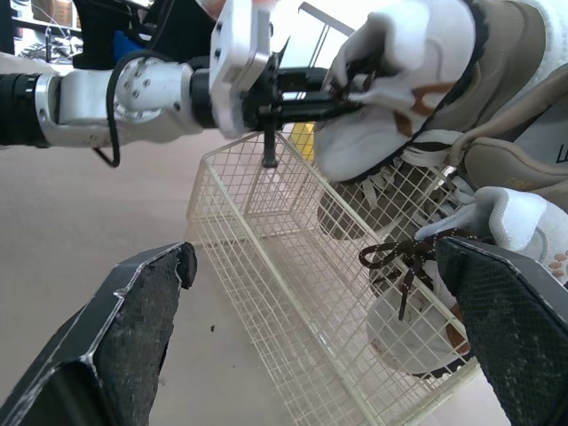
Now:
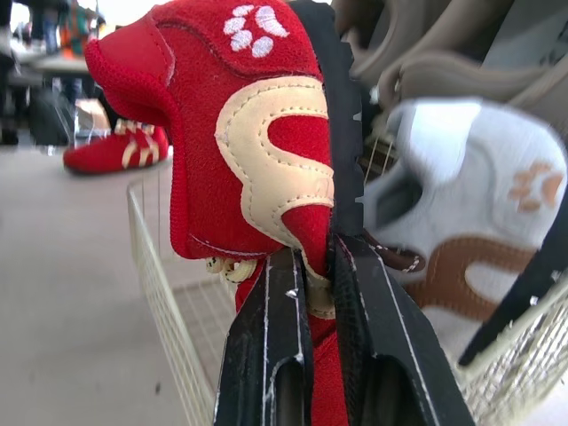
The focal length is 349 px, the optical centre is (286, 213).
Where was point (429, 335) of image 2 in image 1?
on the gripper
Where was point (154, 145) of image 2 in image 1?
hidden
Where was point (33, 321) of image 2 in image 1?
[107, 263]
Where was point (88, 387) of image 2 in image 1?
hidden
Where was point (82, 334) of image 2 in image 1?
hidden
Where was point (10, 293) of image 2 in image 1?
[78, 233]
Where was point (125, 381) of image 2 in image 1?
[195, 323]
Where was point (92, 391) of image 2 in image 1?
[172, 329]
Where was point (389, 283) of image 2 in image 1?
on the gripper
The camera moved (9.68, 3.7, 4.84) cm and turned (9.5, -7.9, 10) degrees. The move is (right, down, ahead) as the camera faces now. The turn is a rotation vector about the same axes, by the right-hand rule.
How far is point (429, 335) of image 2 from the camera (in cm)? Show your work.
Match in image 1: it moves with the camera, so can't triangulate
Depth by eye ≈ 6.2 cm
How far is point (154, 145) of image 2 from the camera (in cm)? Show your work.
Match in image 1: hidden, so can't triangulate
Depth by eye ≈ 57.3 cm
